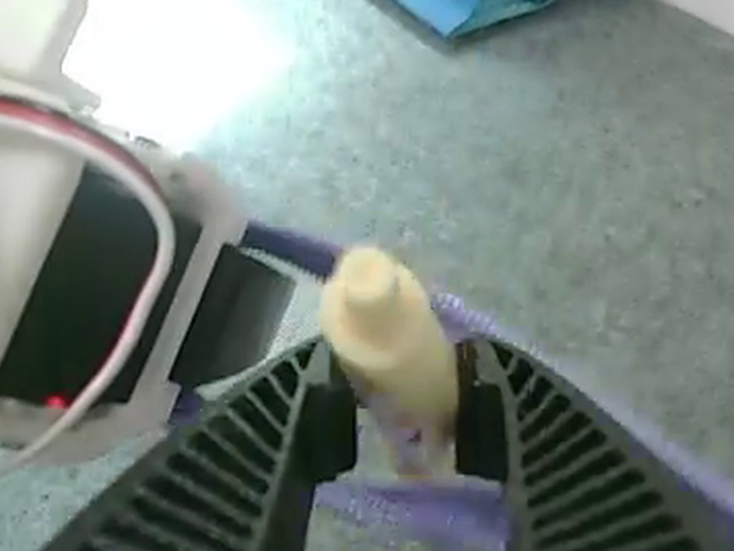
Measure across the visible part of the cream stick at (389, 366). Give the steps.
Real span ~ 1.4 cm
Endpoints: (352, 387), (446, 336)
Span in the image = sqrt((446 - 352)**2 + (387 - 336)**2) = 107 px
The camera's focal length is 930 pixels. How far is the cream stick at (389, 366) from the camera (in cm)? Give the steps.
Distance from the camera = focal length * real span / span in the image = 930 * 1.4 / 107 = 12.2 cm
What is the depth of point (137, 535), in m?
0.087
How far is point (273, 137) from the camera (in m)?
0.486
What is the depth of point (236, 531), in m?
0.091
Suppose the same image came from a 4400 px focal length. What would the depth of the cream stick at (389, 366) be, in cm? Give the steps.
Distance from the camera = focal length * real span / span in the image = 4400 * 1.4 / 107 = 57.6 cm
